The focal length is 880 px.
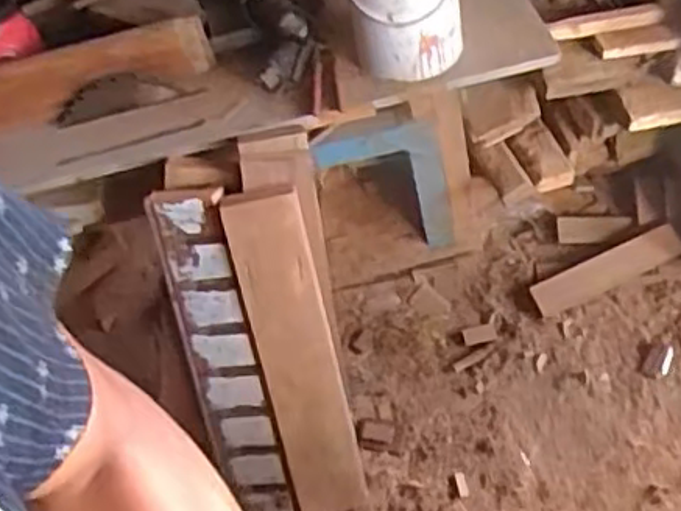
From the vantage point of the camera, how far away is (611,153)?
1.695 metres

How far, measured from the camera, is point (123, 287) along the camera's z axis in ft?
5.491

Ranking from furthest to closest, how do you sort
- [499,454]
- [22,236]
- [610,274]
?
[610,274] > [499,454] > [22,236]

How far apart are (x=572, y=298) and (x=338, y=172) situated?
0.535m

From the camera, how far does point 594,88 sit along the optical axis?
154.3 cm

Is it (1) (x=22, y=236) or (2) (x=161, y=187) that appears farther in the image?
(2) (x=161, y=187)

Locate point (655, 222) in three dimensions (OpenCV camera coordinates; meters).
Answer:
(0.650, -0.069, 1.770)

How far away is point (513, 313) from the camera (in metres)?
1.755

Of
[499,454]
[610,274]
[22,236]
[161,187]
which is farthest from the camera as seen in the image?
[610,274]

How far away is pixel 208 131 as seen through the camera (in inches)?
56.70

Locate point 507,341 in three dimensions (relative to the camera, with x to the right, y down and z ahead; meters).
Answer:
(0.329, 0.169, 1.718)

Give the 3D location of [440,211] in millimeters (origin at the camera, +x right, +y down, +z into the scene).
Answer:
(200, -89, 1743)

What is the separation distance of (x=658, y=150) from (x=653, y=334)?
0.362 metres

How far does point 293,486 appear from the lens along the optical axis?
151.8 centimetres

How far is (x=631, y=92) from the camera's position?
5.115 ft

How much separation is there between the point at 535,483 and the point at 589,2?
34.93 inches

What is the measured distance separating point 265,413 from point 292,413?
0.141 ft

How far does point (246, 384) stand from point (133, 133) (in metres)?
0.447

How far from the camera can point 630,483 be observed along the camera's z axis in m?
1.511

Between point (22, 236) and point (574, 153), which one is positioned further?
point (574, 153)

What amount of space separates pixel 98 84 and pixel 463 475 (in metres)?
0.913

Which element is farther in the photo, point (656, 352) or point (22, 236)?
point (656, 352)

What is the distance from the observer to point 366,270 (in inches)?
70.72
